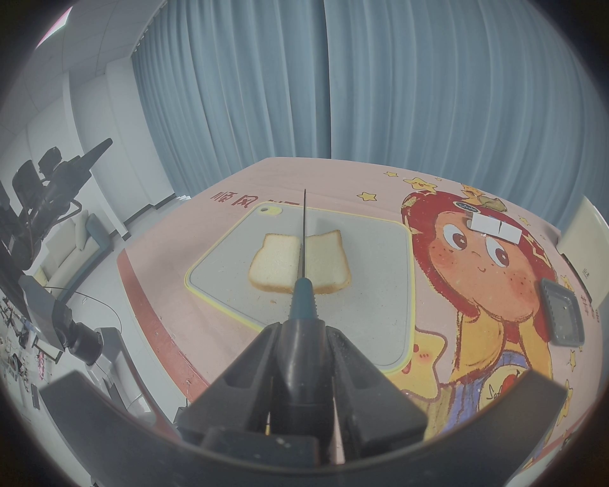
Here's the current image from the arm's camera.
### Quick check: width of the bread slice?
5.1 centimetres

### What is the depth value of the bread slice?
17.2 centimetres

